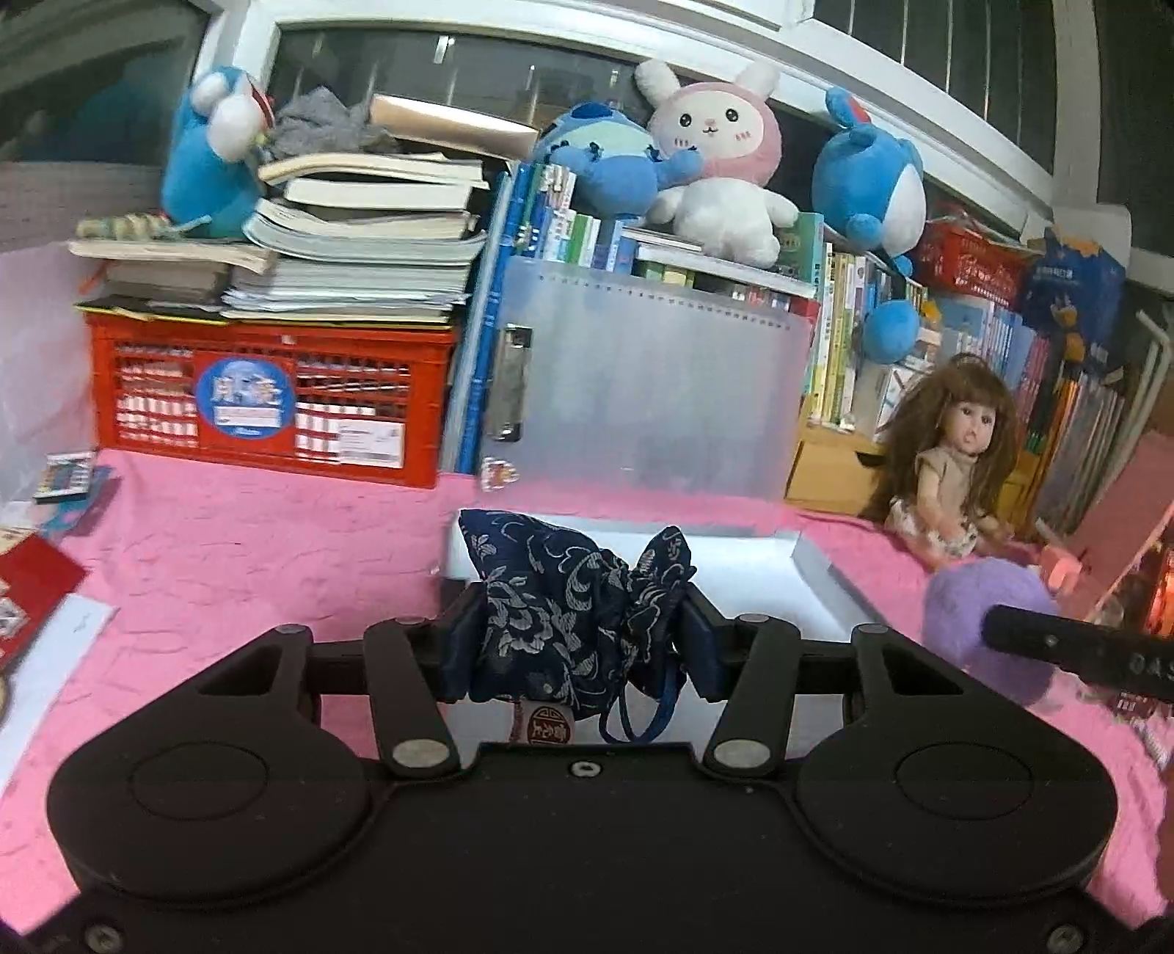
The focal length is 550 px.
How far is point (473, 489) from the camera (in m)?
0.50
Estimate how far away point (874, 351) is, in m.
0.59
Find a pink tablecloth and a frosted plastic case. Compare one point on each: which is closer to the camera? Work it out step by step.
Pink tablecloth: at (241, 558), depth ≈ 32.4 cm
Frosted plastic case: at (646, 380), depth ≈ 50.8 cm
Compare the depths: 32.4 < 50.8
Closer: pink tablecloth
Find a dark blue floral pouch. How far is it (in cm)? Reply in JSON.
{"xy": [573, 608], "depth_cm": 13.1}
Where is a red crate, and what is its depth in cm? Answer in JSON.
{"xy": [271, 395], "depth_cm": 43.2}
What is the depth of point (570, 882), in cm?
4.1
